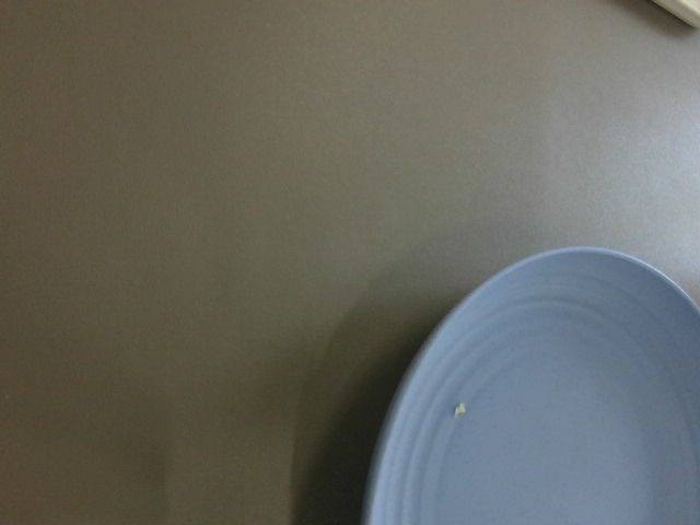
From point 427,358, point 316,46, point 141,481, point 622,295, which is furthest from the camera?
point 622,295

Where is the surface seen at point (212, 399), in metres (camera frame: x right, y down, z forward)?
(-0.047, 0.046, 0.173)

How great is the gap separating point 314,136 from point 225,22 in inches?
2.10

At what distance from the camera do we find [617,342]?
24.9 cm

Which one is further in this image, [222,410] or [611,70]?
[611,70]

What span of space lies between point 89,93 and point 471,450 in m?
0.195

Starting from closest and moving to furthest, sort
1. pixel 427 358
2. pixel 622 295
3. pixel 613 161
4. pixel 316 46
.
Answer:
pixel 427 358 < pixel 316 46 < pixel 622 295 < pixel 613 161

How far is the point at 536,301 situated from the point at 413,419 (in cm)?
7.8

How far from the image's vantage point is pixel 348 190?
0.676 feet

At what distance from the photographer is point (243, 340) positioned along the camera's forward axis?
180 millimetres

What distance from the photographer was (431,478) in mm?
198

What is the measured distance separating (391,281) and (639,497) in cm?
17.2

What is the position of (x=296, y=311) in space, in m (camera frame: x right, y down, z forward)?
(-0.020, 0.017, 0.190)

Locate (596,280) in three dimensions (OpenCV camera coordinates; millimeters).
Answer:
(110, 7, 228)

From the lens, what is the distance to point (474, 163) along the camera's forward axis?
236 millimetres

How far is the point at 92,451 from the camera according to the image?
0.155m

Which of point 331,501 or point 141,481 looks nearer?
point 141,481

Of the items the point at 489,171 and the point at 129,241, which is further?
the point at 489,171

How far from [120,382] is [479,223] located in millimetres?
160

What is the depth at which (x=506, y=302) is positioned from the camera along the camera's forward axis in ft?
0.692

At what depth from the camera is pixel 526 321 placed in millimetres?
223

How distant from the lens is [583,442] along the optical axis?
0.783 feet

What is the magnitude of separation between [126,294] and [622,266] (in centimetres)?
20.3
